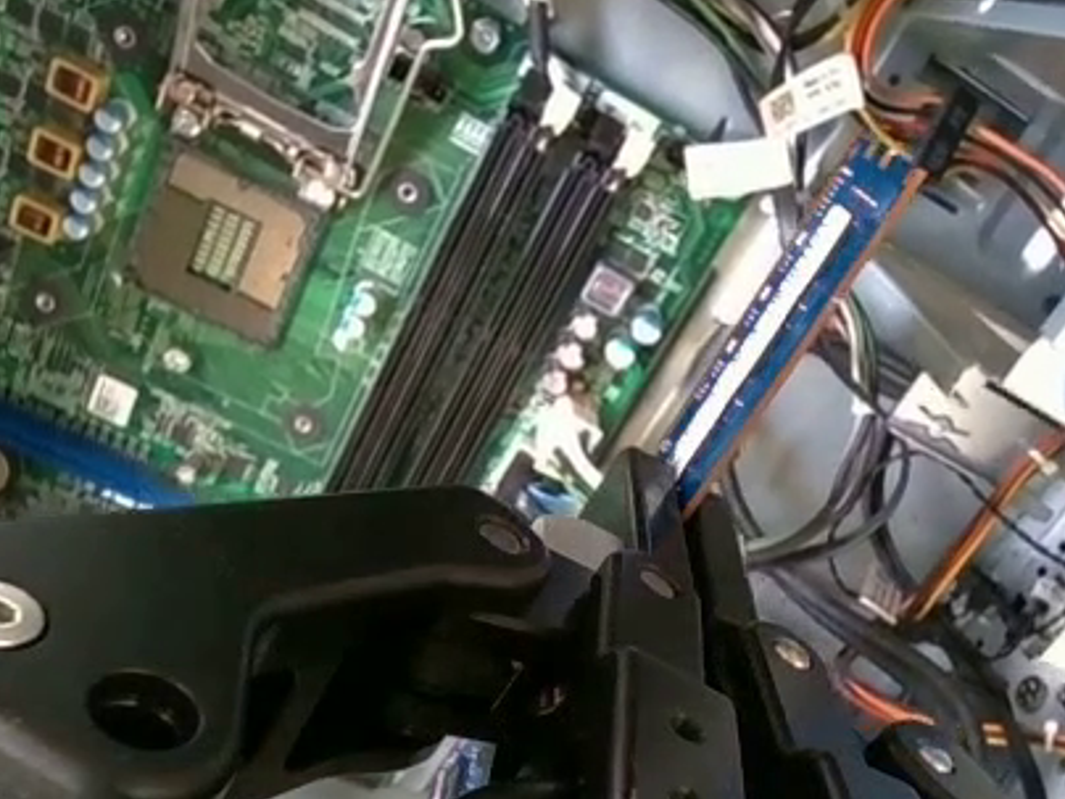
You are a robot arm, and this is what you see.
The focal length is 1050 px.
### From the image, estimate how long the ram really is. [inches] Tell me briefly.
Somewhere around 2.1 in.

